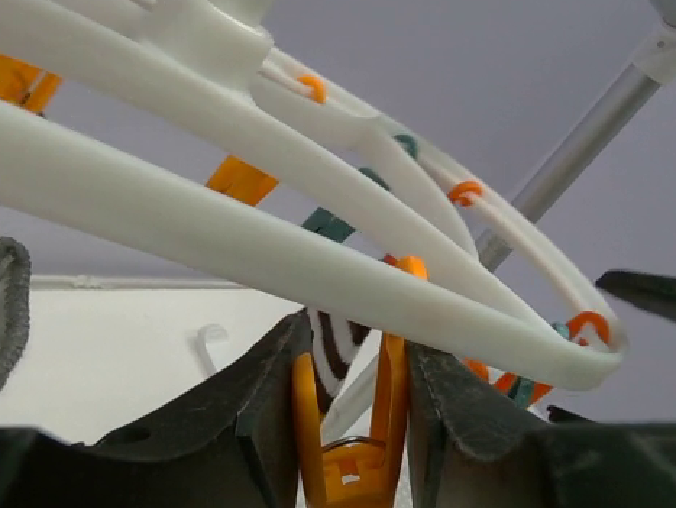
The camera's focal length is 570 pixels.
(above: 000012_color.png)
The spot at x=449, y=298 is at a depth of one hundred nine millimetres.
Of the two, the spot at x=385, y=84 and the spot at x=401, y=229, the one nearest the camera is the spot at x=401, y=229.
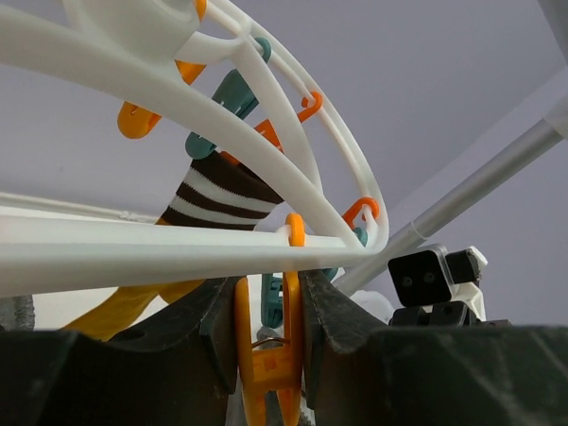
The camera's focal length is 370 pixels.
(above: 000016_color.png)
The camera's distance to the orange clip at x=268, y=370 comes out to one hundred ten millimetres.
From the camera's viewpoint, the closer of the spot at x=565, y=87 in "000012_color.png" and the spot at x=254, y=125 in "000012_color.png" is the spot at x=254, y=125 in "000012_color.png".
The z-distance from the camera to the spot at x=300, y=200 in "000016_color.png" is one hundred twenty-four millimetres.
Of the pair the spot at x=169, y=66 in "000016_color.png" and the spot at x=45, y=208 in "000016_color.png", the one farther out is the spot at x=45, y=208 in "000016_color.png".
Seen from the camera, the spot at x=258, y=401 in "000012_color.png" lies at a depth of ninety millimetres.
